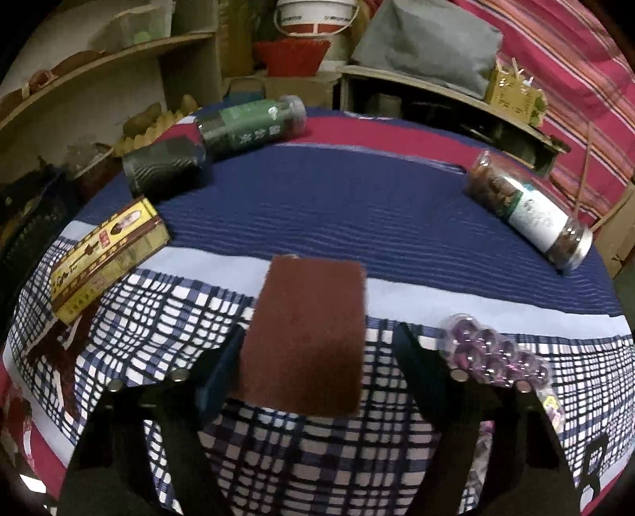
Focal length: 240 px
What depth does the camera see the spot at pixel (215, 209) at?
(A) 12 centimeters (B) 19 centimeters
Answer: B
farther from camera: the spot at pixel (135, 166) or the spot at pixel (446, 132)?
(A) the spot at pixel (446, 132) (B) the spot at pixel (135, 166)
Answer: A
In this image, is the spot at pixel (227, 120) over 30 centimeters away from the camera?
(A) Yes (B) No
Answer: B
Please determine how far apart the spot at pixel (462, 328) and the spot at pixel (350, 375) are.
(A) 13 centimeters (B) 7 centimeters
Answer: B
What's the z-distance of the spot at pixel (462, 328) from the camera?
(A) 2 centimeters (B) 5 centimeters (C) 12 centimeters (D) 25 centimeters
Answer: C
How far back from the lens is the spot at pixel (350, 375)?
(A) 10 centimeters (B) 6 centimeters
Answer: A
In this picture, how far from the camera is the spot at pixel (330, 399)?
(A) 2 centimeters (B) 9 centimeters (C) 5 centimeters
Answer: B
